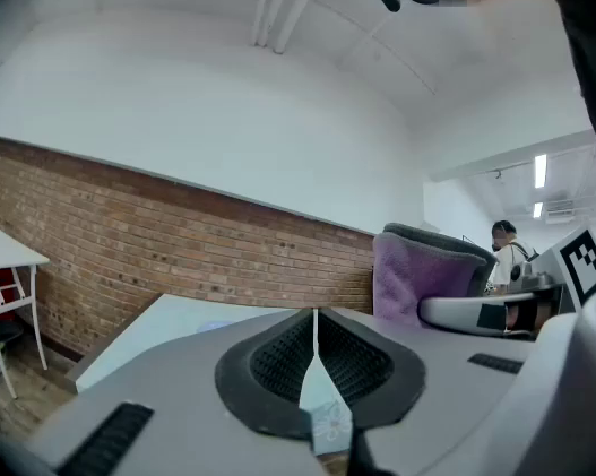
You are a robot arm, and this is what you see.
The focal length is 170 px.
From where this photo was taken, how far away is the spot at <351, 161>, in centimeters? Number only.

123.5

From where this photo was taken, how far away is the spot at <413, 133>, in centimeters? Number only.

154.7

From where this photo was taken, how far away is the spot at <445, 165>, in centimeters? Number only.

119.1

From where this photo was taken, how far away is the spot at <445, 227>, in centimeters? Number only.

146.7

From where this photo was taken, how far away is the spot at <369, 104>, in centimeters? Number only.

137.0

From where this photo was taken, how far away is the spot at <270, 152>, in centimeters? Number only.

100.0

